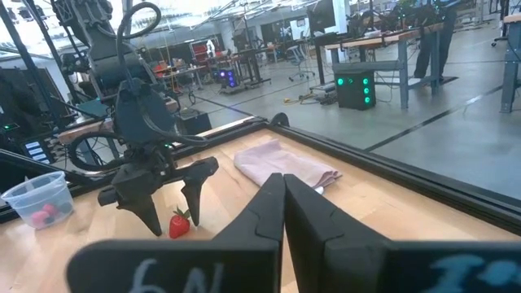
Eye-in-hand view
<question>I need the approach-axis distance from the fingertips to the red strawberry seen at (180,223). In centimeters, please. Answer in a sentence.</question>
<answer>Ignoring sideways offset, the red strawberry seen at (180,223) is ahead of the fingertips along the gripper's axis by 24.4 cm.</answer>
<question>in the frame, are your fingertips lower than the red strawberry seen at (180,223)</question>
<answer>No.</answer>
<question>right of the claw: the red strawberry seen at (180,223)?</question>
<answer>no</answer>
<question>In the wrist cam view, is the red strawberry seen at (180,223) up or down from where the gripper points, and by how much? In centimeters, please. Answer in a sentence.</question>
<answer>The up/down move of the end effector in its own frame that lines it up with the red strawberry seen at (180,223) is 20.2 cm down.</answer>
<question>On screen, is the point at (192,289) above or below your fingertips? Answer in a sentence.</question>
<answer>The point at (192,289) appears below the fingertips in the image.</answer>
